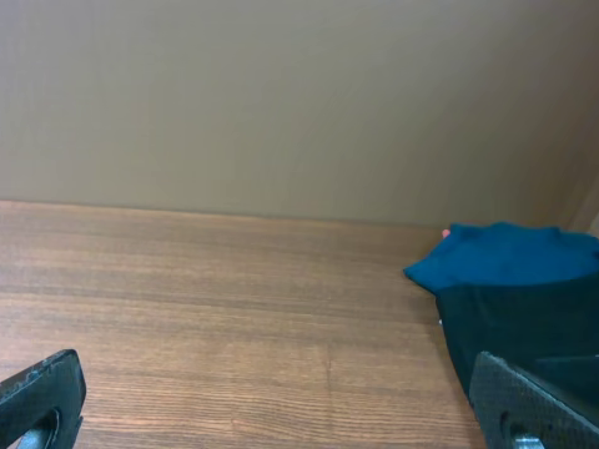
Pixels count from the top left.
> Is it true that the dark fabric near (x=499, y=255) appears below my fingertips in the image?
no
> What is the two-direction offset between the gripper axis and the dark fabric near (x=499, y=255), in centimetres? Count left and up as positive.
[-24.3, -15.5]
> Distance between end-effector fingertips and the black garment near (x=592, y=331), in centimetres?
41.0
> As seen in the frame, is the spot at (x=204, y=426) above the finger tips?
no
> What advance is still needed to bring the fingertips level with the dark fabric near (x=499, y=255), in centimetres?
33.7
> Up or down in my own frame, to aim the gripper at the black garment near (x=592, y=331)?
down
